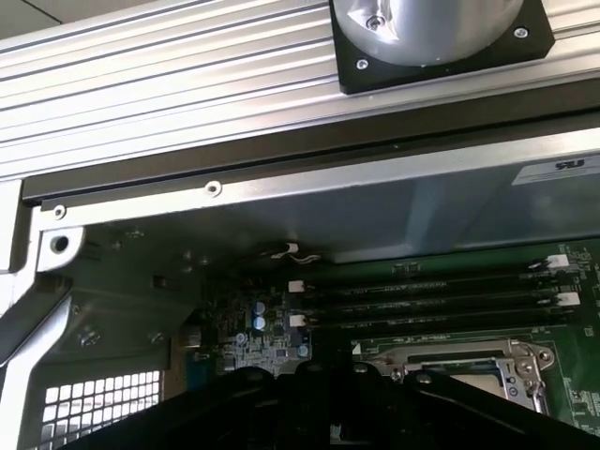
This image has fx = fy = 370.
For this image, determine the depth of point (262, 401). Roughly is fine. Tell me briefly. It's about 4 in away.
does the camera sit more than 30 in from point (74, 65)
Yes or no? no
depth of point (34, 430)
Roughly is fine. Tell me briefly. Approximately 5 in.
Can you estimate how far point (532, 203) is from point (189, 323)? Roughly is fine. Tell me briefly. ~8 in
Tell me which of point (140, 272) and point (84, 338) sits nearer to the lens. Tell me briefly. The nearer one is point (84, 338).
